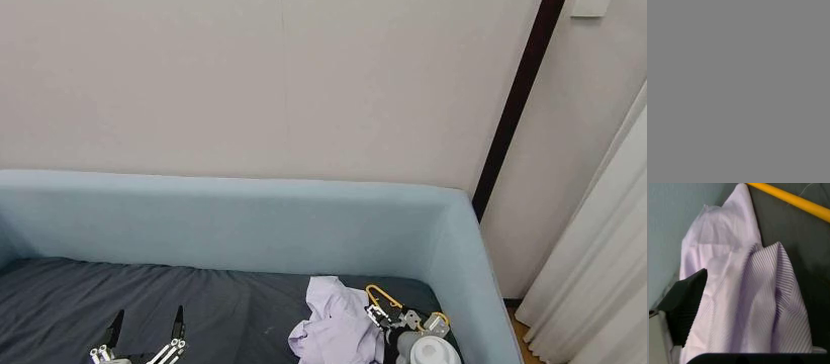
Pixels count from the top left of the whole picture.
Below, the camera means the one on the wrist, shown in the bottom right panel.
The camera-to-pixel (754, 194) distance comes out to 10.0 inches.
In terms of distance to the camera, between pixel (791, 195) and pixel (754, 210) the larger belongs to pixel (754, 210).
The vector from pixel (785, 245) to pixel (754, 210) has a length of 3.7 inches.
